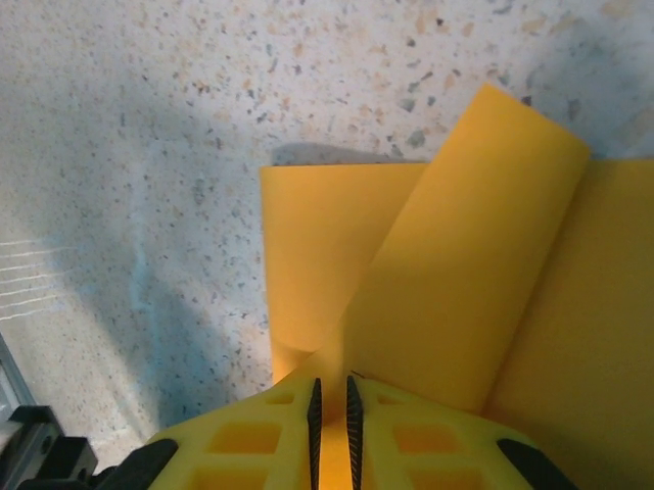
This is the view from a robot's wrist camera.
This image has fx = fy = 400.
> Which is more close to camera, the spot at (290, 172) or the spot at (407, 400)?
spot at (407, 400)
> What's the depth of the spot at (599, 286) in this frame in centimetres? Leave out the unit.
5.9
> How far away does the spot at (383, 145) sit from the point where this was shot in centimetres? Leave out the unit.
8.4
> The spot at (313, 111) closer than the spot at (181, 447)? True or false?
False.
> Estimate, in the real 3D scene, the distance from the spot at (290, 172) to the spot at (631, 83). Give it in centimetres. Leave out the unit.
6.7
